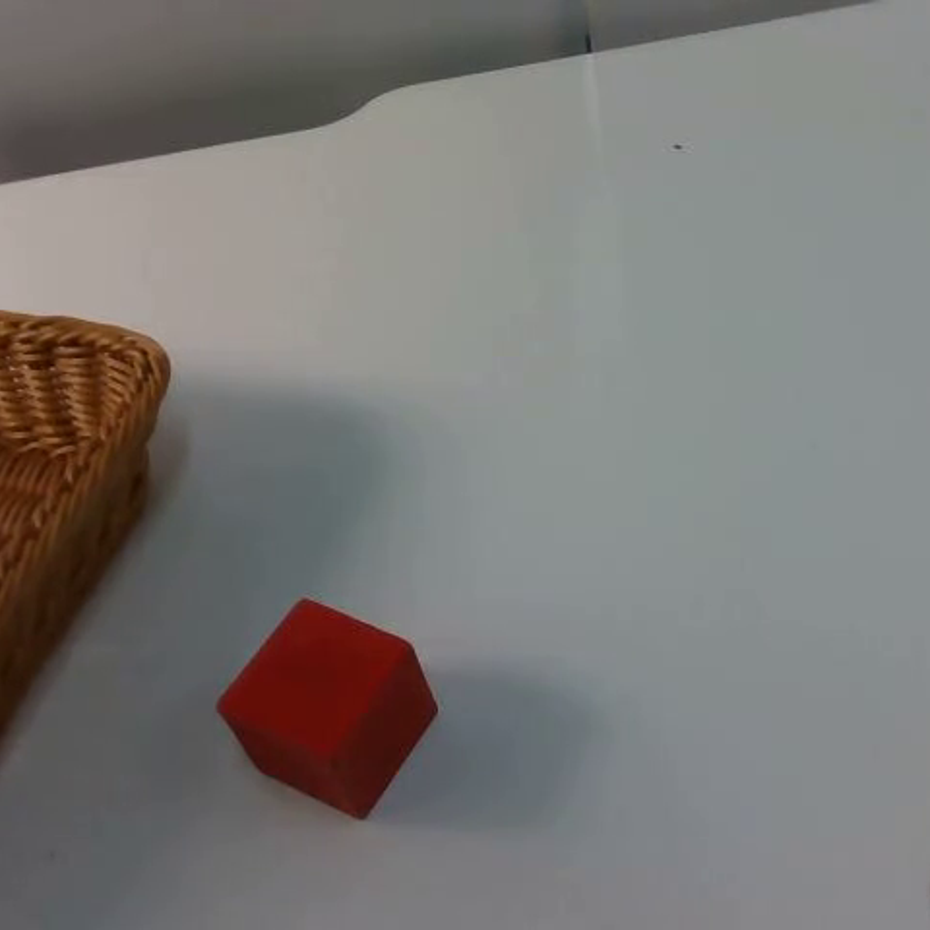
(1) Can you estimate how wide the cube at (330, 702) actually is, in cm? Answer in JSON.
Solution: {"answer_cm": 6.5}
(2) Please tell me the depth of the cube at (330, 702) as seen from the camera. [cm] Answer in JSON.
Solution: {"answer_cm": 39.4}
